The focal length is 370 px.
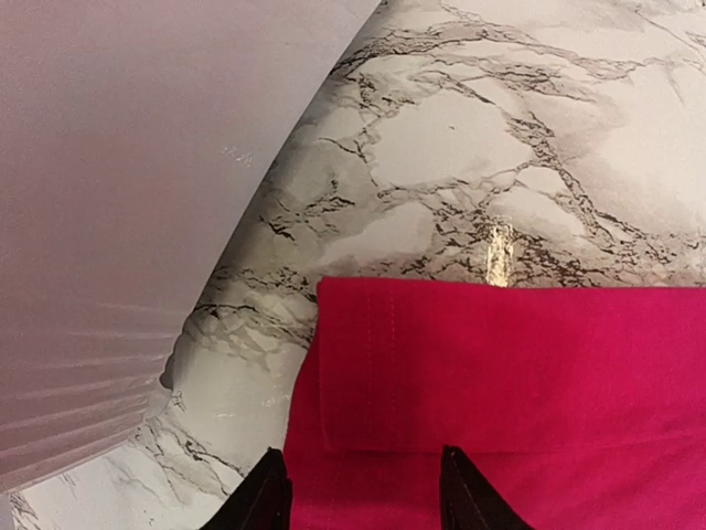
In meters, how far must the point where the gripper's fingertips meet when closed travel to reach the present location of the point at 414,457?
0.022

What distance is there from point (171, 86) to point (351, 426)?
104mm

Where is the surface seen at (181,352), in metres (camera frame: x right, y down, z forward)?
(-0.071, 0.032, 0.135)

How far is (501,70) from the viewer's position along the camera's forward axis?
128 mm

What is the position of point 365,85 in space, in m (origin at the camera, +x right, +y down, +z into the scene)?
(0.002, -0.075, 0.137)

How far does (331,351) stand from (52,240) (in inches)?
3.26

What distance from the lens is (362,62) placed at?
5.51 inches

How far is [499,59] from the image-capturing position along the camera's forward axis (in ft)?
0.422

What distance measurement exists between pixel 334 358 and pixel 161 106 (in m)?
0.084

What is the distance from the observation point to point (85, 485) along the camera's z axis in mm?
136

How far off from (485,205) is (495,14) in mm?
95

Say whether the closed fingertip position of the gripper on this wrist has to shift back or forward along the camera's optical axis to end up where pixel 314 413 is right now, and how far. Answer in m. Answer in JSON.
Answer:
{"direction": "forward", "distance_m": 0.023}

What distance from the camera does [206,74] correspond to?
0.225 ft

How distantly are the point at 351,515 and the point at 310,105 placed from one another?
155mm

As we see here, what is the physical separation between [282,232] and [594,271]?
11.1 centimetres

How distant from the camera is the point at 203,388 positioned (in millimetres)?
130

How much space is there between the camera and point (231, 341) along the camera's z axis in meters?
0.131

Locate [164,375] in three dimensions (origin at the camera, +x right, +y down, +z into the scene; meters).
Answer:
(-0.079, 0.042, 0.133)

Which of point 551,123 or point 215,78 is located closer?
point 215,78

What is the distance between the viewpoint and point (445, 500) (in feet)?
0.276

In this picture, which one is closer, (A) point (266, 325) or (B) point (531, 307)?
(B) point (531, 307)

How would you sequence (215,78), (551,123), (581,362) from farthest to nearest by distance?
(551,123)
(581,362)
(215,78)

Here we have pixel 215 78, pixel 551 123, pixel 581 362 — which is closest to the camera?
pixel 215 78

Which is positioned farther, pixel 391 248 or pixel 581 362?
pixel 391 248

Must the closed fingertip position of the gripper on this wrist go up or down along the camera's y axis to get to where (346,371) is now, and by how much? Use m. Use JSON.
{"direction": "up", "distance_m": 0.023}

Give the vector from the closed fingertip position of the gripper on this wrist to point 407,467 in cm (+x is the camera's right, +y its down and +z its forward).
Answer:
(1.4, 0.9, 1.5)

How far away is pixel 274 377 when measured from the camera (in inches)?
4.94
